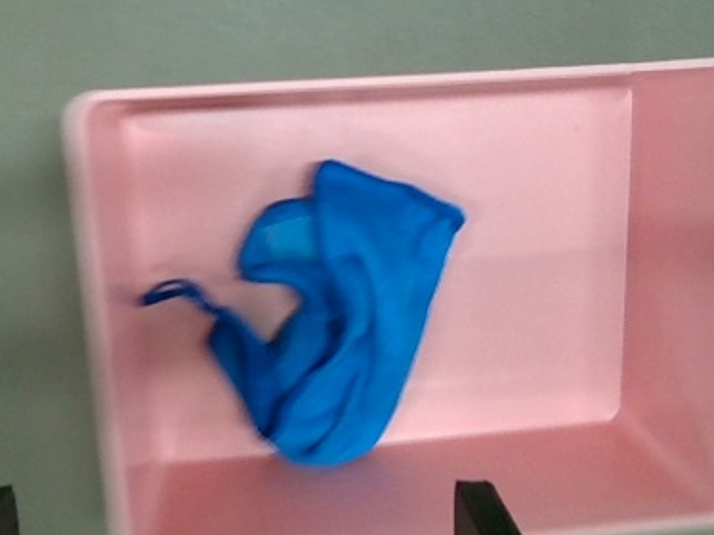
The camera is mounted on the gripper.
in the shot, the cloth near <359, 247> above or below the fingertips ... above
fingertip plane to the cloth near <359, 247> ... 25.5 cm
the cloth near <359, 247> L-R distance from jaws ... right 5.5 cm
